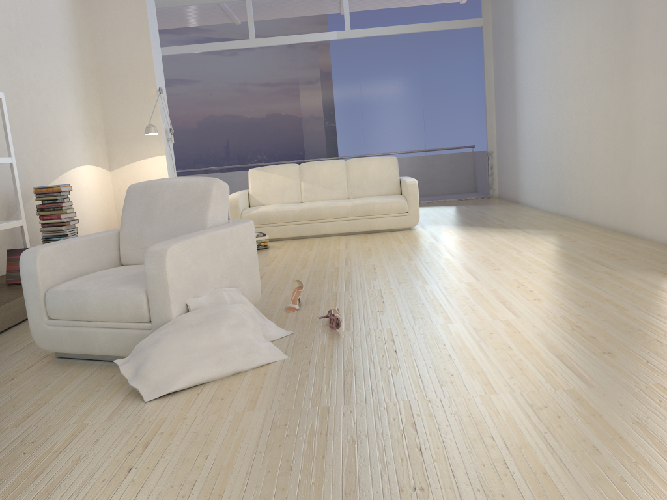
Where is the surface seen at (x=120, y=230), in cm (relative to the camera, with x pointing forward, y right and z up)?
(338, -124, 12)

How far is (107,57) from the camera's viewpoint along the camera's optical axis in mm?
6877

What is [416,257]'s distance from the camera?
4898 millimetres

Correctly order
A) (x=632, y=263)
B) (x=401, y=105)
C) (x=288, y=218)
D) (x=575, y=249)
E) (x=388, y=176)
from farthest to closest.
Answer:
(x=401, y=105)
(x=388, y=176)
(x=288, y=218)
(x=575, y=249)
(x=632, y=263)

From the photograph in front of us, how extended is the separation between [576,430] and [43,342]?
2519 millimetres

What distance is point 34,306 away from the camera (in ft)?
9.60

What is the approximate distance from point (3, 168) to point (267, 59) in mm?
11136

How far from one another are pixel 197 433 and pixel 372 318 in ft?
4.62

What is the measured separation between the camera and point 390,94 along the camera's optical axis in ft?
30.8

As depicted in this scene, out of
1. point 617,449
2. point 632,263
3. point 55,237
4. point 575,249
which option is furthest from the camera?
point 55,237

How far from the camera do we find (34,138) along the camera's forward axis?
5431 mm

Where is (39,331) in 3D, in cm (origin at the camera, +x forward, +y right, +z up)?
(295, -150, -41)

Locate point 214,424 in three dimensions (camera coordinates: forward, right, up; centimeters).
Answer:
(206, -42, -62)

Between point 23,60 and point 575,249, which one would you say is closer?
point 575,249

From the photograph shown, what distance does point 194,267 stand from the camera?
278cm

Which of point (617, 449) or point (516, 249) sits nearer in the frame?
point (617, 449)

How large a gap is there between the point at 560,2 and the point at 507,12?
2.07 m

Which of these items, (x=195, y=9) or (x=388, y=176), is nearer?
(x=388, y=176)

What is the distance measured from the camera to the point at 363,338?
113 inches

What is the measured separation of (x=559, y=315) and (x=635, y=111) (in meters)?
2.78

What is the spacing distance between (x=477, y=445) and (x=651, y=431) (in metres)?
0.53

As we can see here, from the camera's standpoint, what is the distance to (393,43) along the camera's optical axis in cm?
926

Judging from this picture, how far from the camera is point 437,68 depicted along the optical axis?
9.31 m
